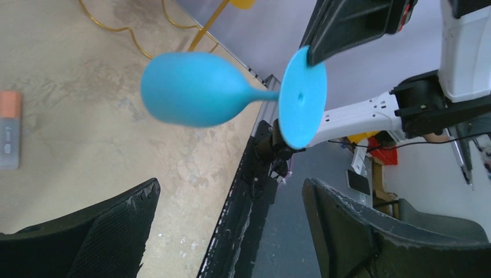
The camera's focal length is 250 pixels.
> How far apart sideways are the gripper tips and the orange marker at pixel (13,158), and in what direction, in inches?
That's 12.5 inches to the left.
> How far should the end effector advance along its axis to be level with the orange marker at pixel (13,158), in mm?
Estimated 129 millimeters.
